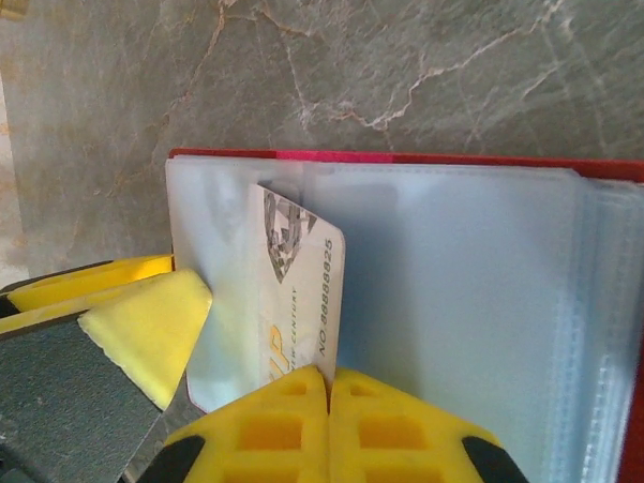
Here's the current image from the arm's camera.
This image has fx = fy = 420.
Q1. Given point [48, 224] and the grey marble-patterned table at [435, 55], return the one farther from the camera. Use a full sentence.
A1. From the camera's viewpoint, the farther of point [48, 224] and the grey marble-patterned table at [435, 55] is point [48, 224].

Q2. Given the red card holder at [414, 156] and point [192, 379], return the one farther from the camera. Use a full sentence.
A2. From the camera's viewpoint, the farther of the red card holder at [414, 156] and point [192, 379] is point [192, 379].

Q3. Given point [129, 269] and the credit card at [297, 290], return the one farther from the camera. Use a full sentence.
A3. From the camera's viewpoint, the farther of point [129, 269] and the credit card at [297, 290] is point [129, 269].

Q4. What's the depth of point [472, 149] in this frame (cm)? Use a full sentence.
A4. Along the camera's viewing axis, point [472, 149] is 7.8 centimetres out.

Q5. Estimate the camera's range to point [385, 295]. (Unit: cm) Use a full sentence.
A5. Point [385, 295] lies at roughly 8.9 centimetres from the camera.

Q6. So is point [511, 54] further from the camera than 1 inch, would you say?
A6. yes

